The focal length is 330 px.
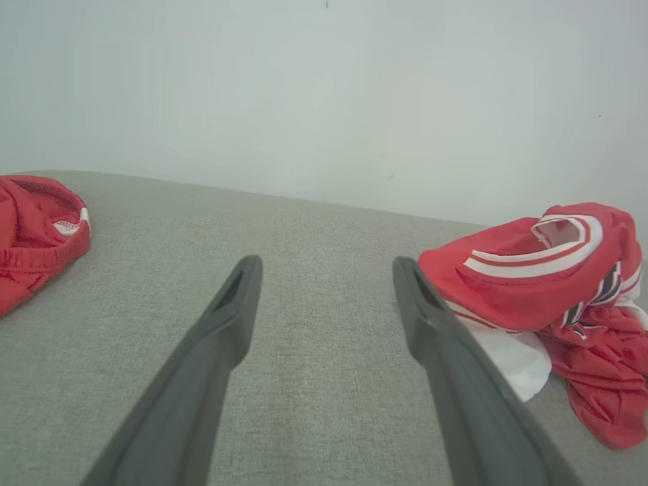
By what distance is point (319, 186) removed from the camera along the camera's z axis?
2.142ft

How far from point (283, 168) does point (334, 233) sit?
0.29 meters

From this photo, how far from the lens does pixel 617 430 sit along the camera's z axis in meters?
0.22

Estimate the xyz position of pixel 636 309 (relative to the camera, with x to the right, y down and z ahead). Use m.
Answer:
(0.273, 0.058, 0.276)

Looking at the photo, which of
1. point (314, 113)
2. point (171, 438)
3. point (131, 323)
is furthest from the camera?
point (314, 113)

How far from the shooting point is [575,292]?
21.1 centimetres

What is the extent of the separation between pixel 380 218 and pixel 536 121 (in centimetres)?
44.1

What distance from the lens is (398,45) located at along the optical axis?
1.807 ft

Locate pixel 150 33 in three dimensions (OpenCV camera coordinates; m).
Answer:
(-0.265, -0.322, 0.494)

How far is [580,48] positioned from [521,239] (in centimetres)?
51.1

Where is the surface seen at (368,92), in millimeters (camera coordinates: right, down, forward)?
(77, -264, 580)

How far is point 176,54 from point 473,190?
2.014ft

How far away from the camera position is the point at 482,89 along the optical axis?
0.60 meters

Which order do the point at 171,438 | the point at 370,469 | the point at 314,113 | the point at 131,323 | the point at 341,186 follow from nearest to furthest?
the point at 171,438 < the point at 370,469 < the point at 131,323 < the point at 314,113 < the point at 341,186

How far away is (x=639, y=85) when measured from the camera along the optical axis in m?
0.64

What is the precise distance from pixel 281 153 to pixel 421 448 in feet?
1.73

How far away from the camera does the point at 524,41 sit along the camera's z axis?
575 mm

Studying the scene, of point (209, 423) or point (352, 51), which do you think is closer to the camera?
point (209, 423)

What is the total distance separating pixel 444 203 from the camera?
0.71m

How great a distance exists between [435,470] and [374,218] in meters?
0.32

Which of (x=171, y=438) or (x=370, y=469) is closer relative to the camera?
(x=171, y=438)

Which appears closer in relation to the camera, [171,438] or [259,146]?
[171,438]

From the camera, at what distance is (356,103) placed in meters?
0.59
